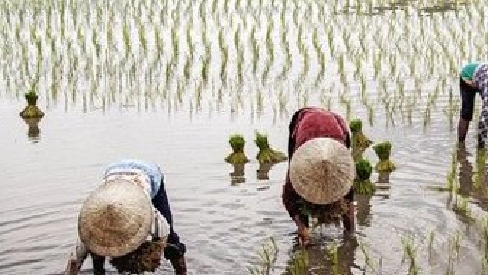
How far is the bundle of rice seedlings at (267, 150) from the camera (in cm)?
701.2
